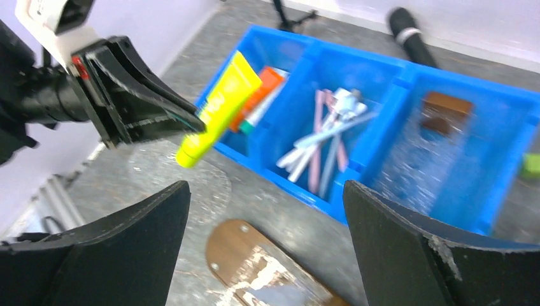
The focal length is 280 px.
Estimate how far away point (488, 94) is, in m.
0.340
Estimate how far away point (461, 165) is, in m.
0.408
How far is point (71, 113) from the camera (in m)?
0.280
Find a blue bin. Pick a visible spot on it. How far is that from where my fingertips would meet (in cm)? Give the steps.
Where the fingertips would meet: at (265, 185), depth ≈ 15.0 cm
Blue bin: at (325, 65), depth ≈ 47.4 cm
Forward = object depth - fingertip depth = 47.4 - 15.0 = 32.4 cm
Right of the fingertips ≈ 9.9 cm
Down from the fingertips ≈ -16.9 cm
Total distance = sqrt(forward^2 + right^2 + down^2) = sqrt(32.4^2 + 9.9^2 + (-16.9)^2) = 37.9 cm
